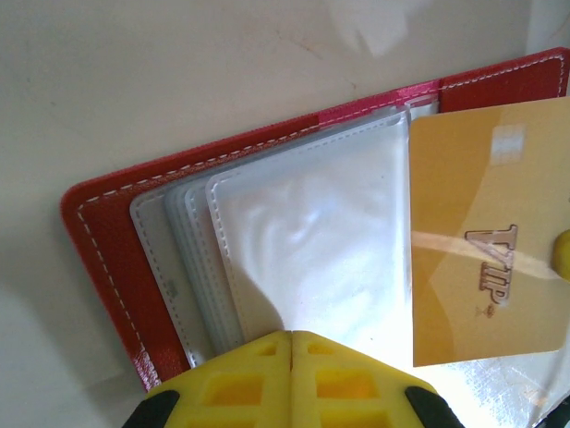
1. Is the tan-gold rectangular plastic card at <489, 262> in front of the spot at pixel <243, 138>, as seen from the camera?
No.
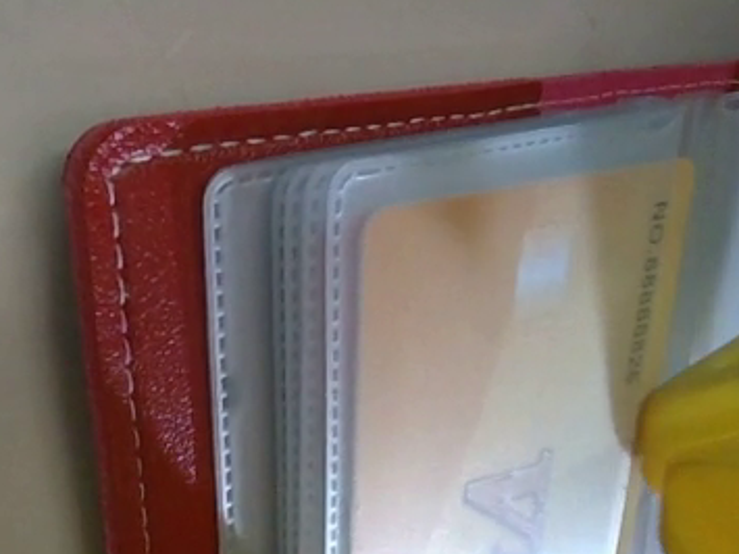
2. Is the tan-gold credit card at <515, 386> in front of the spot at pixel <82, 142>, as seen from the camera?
No.
